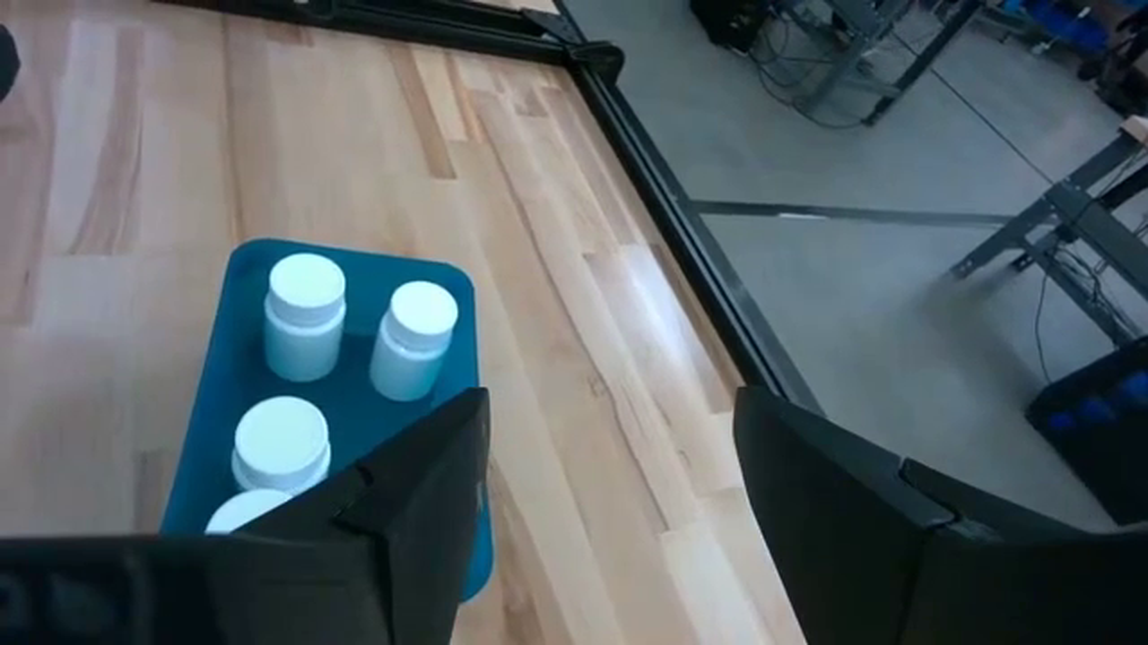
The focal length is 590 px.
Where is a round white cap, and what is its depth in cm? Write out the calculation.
Location: (309, 283)
Endpoints: (303, 325), (310, 252)
Span in the image = √((310 − 303)² + (325 − 252)²) = 73 px
True span ≈ 3.8 cm
Depth = focal length × true span ÷ span in the image = 590 × 3.8 ÷ 73 = 30.7 cm
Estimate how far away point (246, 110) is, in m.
0.451
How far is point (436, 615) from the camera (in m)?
0.078
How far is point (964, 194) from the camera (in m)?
3.346
